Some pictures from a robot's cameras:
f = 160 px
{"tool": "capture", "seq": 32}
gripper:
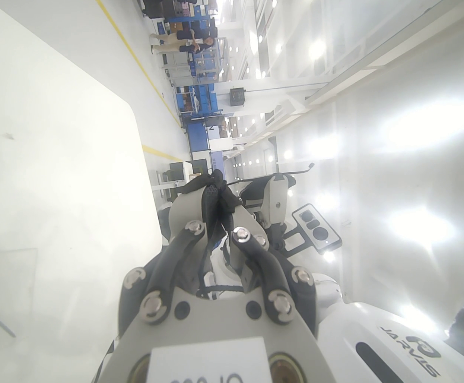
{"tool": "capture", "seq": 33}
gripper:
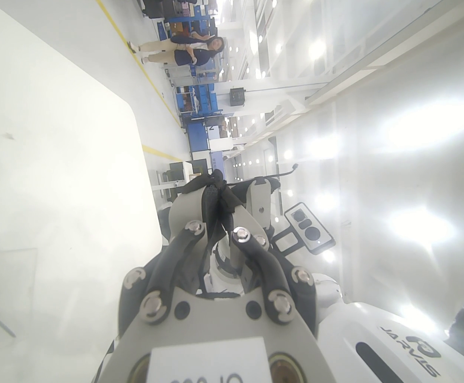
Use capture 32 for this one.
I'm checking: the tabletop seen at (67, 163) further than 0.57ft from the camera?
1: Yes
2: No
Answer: 1
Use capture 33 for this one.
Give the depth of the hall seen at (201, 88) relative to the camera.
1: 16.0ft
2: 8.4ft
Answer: 1
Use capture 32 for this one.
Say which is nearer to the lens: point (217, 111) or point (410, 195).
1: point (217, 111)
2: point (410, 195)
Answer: 2
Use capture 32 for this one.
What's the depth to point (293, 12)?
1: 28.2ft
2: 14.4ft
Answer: 2
